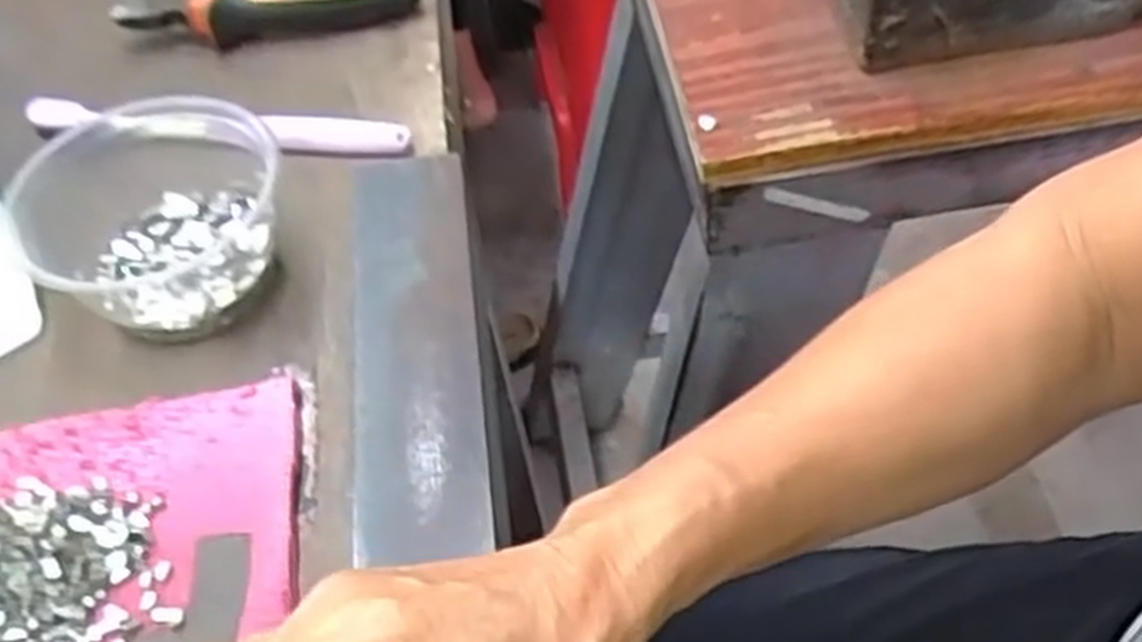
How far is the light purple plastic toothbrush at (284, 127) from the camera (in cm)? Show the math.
Edges: (24, 115), (413, 141)
Real span parallel to the image plane ≈ 18.1 cm
Span in the image = sqrt((413 - 24)^2 + (141 - 115)^2) = 390 px
Focal length ≈ 1060 px
Depth = focal length * real span / span in the image = 1060 * 18.1 / 390 = 49.2 cm
